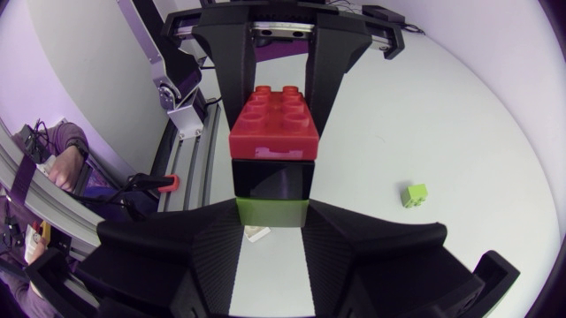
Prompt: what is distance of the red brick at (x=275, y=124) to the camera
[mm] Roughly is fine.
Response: 86

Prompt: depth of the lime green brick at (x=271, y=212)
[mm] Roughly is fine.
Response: 95

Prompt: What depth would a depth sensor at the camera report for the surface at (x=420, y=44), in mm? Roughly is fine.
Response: 556

